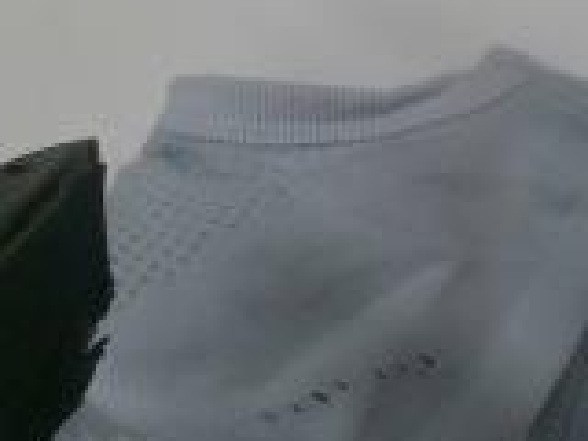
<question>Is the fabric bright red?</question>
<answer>No, the fabric is a pale bluish grey.</answer>
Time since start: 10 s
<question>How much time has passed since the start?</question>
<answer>10 seconds have passed since the start.</answer>
<question>Which one's nearer, the ribbed neckline located at <424, 119> or the point at <575, 45>? Use a full sentence.</question>
<answer>For the ribbed neckline located at <424, 119> versus the point at <575, 45>, closer to the camera is the ribbed neckline located at <424, 119>.</answer>
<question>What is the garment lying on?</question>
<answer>A plain, pale surface</answer>
<question>How far does the camera sit from the point at <167, 1>? (in cm) Use a full sentence.</question>
<answer>The point at <167, 1> has a depth from the camera of 24.6 cm.</answer>
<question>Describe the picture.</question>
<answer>A close, blurry view shows a pale grey knit garment with a ribbed edge and small perforations, with a dark object at the left edge.</answer>
